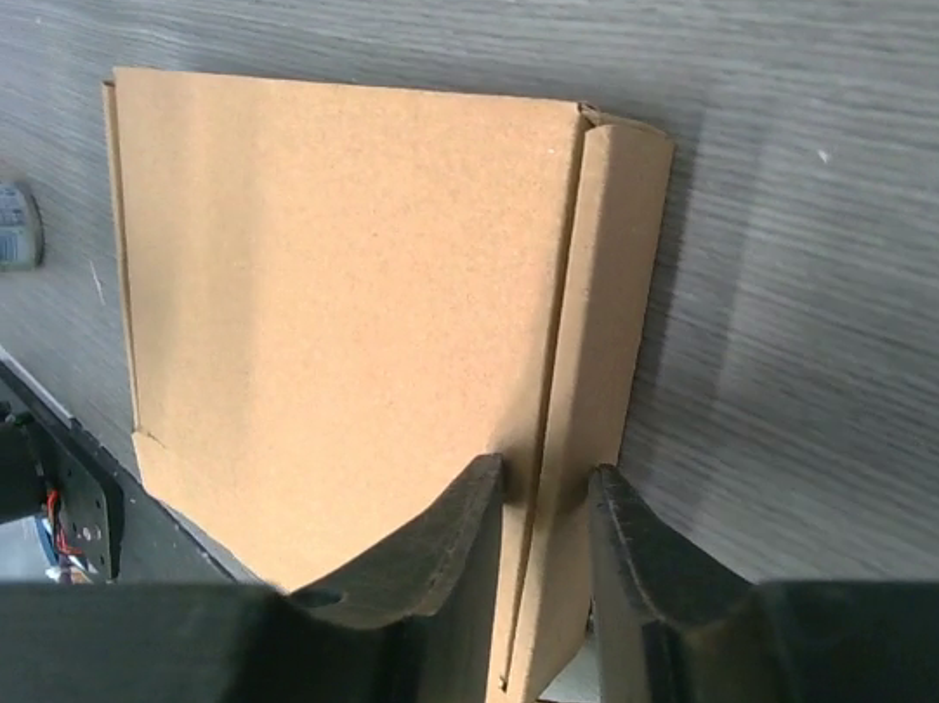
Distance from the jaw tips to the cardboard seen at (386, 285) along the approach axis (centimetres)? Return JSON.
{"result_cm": 3.9}
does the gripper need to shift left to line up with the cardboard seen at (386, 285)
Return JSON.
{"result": true}
